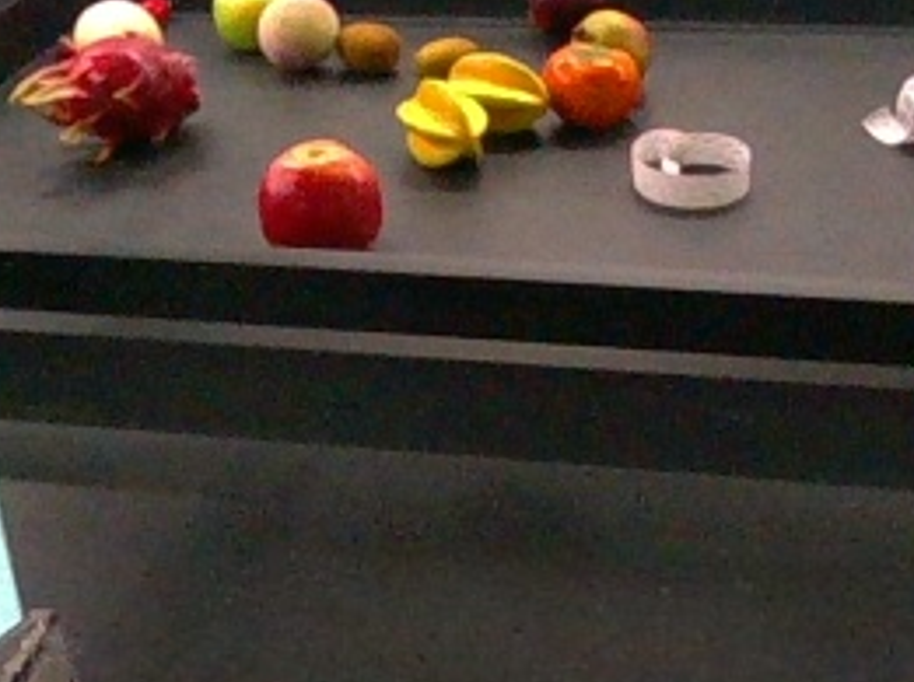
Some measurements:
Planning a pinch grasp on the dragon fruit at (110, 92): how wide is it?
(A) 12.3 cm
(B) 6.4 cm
(A) 12.3 cm
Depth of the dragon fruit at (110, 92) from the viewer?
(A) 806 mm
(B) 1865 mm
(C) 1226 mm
(C) 1226 mm
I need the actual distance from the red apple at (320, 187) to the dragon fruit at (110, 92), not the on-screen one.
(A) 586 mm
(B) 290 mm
(B) 290 mm
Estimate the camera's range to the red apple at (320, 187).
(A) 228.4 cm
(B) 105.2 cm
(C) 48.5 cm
(B) 105.2 cm
